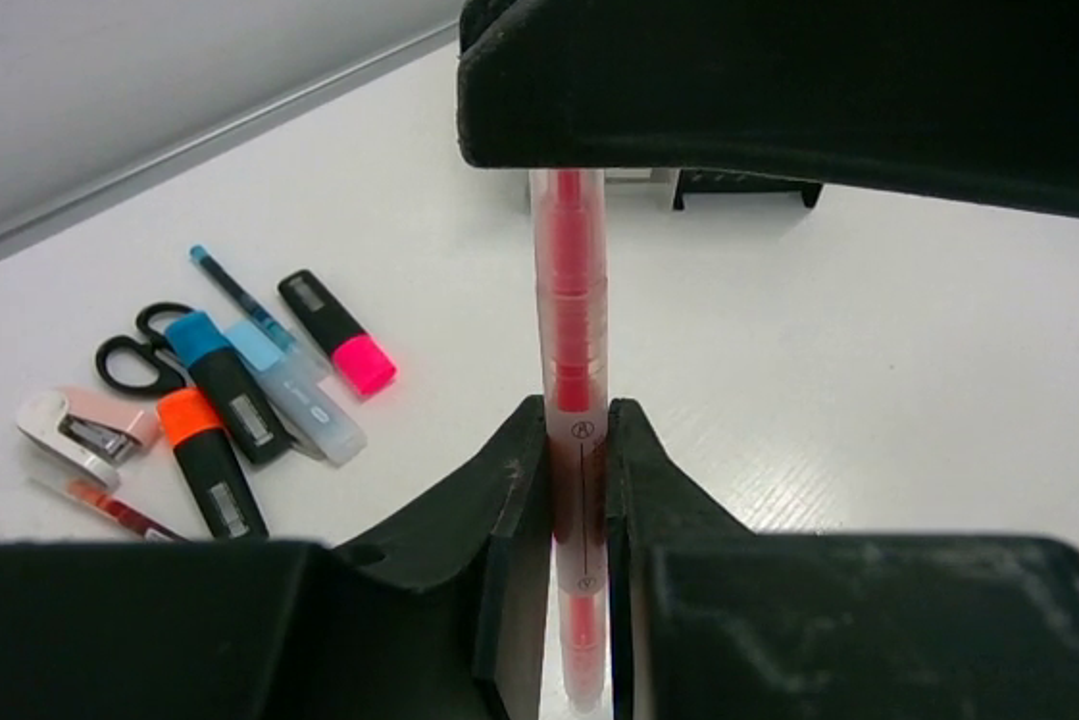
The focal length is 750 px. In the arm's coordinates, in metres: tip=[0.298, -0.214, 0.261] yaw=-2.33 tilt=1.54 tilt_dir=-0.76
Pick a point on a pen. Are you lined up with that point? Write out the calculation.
Pen: at (568, 197)
Spot straight below the gripper: (579, 413)
Offset right in the image ≈ -0.002 m
Offset up in the image ≈ -0.006 m, ignoring height (the point only appears above the landing spot because of the viewpoint)
Image right, in the arm's axes = (cos(yaw), sin(yaw)) = (cos(-2.33), sin(-2.33)) = (-0.688, -0.725)
Image up, in the arm's axes = (-sin(yaw), cos(yaw)) = (0.725, -0.688)
Move = offset right * image right + offset up * image up = -0.002 * (-0.688, -0.725) + (-0.006) * (0.725, -0.688) = (-0.003, 0.006) m
New position = tip + move = (0.298, -0.214) + (-0.003, 0.006) = (0.295, -0.208) m
Distance to move = sqrt((-0.003)^2 + 0.006^2) = 0.007 m
Lined up (within 0.02 m)? 0.007 < 0.02, so yes
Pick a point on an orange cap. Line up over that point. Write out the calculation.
Orange cap: at (187, 412)
Spot straight below the gripper: (579, 413)
Offset right in the image ≈ -0.218 m
Offset up in the image ≈ 0.139 m
Image right, in the arm's axes = (cos(yaw), sin(yaw)) = (cos(-2.33), sin(-2.33)) = (-0.688, -0.725)
Image up, in the arm's axes = (-sin(yaw), cos(yaw)) = (0.725, -0.688)
Move = offset right * image right + offset up * image up = -0.218 * (-0.688, -0.725) + 0.139 * (0.725, -0.688) = (0.251, 0.062) m
New position = tip + move = (0.298, -0.214) + (0.251, 0.062) = (0.549, -0.152) m
Distance to move = sqrt(0.251^2 + 0.062^2) = 0.259 m
Lined up before the move (within 0.02 m)? 0.259 >= 0.02, so no
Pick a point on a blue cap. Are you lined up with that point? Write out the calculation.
Blue cap: at (254, 349)
Spot straight below the gripper: (579, 413)
Offset right in the image ≈ -0.193 m
Offset up in the image ≈ 0.184 m
Image right, in the arm's axes = (cos(yaw), sin(yaw)) = (cos(-2.33), sin(-2.33)) = (-0.688, -0.725)
Image up, in the arm's axes = (-sin(yaw), cos(yaw)) = (0.725, -0.688)
Move = offset right * image right + offset up * image up = -0.193 * (-0.688, -0.725) + 0.184 * (0.725, -0.688) = (0.266, 0.013) m
New position = tip + move = (0.298, -0.214) + (0.266, 0.013) = (0.564, -0.201) m
Distance to move = sqrt(0.266^2 + 0.013^2) = 0.266 m
Lined up (within 0.02 m)? 0.266 >= 0.02, so no
